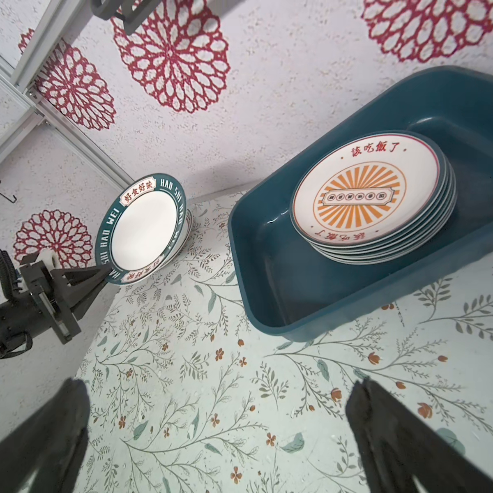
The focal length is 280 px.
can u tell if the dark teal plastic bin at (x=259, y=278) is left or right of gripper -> right
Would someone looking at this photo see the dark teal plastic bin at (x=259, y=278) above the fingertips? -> yes
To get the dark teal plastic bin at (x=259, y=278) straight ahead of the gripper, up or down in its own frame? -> down
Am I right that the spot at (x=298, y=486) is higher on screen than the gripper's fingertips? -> no
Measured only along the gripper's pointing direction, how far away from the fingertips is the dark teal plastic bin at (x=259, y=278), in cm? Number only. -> 27.8
